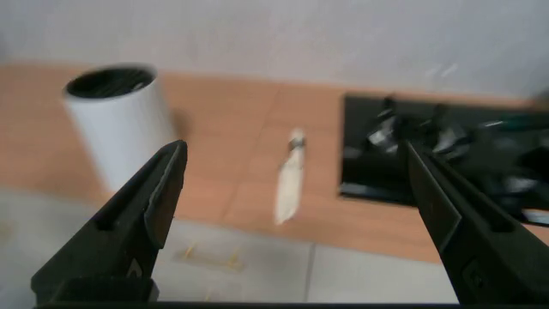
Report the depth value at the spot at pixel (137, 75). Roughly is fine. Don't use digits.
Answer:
Twenty inches.
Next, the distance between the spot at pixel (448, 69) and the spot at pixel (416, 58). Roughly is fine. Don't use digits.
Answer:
Four inches.
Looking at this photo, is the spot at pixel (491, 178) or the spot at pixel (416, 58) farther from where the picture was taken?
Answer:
The spot at pixel (416, 58).
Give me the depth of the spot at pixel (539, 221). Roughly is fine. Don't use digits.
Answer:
Eighteen inches.
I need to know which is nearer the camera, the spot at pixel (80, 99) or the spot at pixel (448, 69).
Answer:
The spot at pixel (80, 99).
